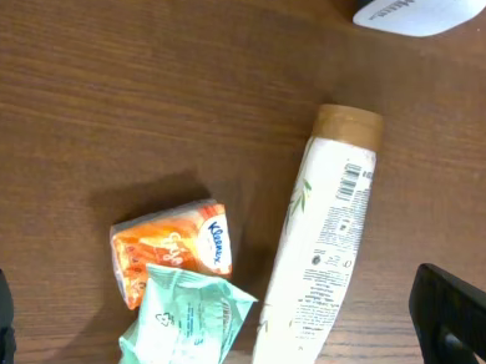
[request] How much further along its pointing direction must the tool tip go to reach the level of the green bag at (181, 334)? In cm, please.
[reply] around 10.0 centimetres
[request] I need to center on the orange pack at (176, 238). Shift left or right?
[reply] left
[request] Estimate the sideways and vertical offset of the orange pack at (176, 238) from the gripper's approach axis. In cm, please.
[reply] left 2.3 centimetres, down 9.2 centimetres
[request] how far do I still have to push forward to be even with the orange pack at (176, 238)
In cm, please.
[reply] around 13.4 centimetres
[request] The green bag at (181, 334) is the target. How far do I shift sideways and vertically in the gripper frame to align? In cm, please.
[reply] left 1.9 centimetres, down 14.0 centimetres
